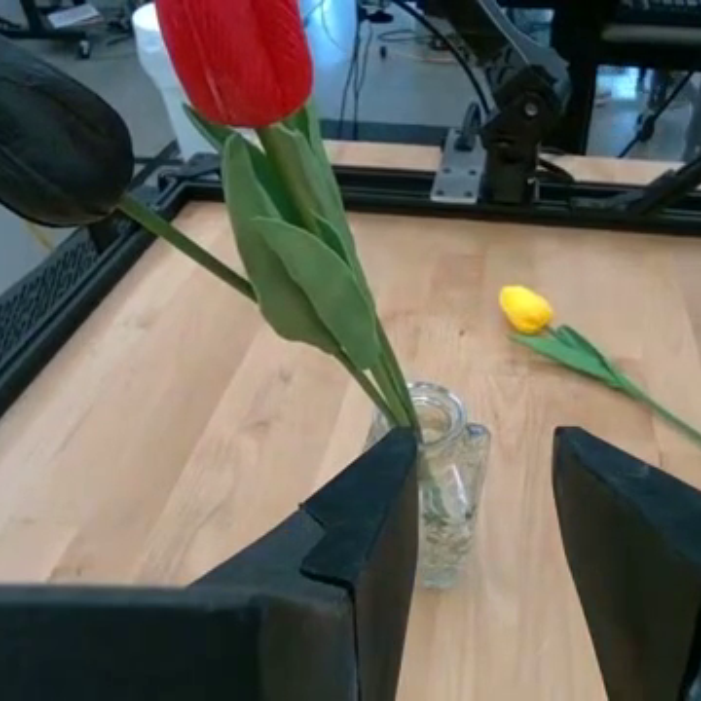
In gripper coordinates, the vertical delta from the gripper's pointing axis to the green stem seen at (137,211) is 3.4 centimeters up.
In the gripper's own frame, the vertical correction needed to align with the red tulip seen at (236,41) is 7.6 centimeters up.
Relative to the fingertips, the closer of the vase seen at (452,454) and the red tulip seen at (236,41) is the red tulip.
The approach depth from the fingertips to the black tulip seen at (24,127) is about 5.5 centimeters.
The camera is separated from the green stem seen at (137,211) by 17.3 centimeters.
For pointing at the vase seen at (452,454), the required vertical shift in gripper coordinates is down.
